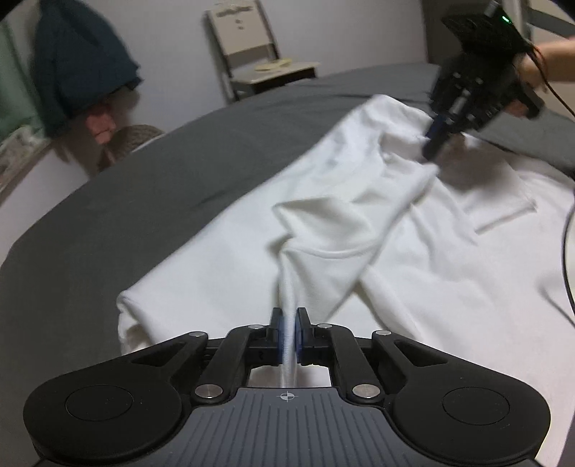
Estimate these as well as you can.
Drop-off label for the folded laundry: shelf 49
Which sits further from the lens, the dark grey bed at pixel x=143, y=200 or the folding chair at pixel x=251, y=50? Answer: folding chair
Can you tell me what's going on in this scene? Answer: A crumpled white piece of fabric, which looks like a garment, lies on a dark grey surface. A black gripper is in the foreground, and another black device reaches in from the upper right. A pale chair stands in the blurry background.
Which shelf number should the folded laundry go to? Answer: It should go to shelf 49.
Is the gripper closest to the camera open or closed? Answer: It looks closed, with its fingers brought together in the middle.
Please report the distance between the lens and the white garment at pixel x=359, y=230. Measure in m. Answer: 0.194
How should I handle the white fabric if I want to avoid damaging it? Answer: Hold it gently by its edges and lift it slowly so that it doesn't get stretched or snagged.
Let me check the distance from the point at x=314, y=285 to the dark grey bed at pixel x=143, y=200. Measure in m. Answer: 0.303
